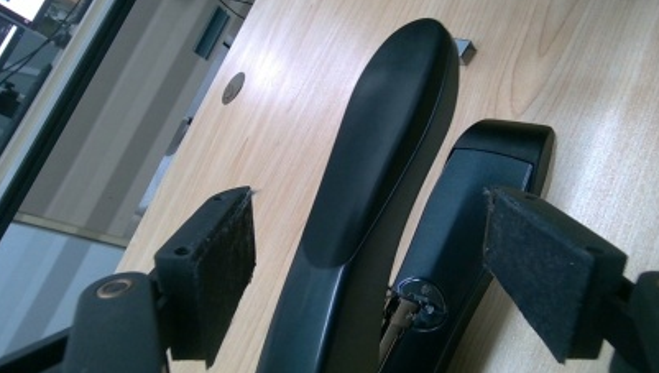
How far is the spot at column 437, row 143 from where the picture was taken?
approx. 12.1 cm
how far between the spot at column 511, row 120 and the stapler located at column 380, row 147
approx. 12.1 cm
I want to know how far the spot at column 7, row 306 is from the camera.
approx. 115.6 cm
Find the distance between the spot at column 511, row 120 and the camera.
approx. 19.8 cm
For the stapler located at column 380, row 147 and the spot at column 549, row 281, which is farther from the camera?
the stapler located at column 380, row 147
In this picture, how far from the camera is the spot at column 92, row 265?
approx. 129.6 cm
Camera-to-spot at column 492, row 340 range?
approx. 16.4 cm
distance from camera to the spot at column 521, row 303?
approx. 8.6 cm
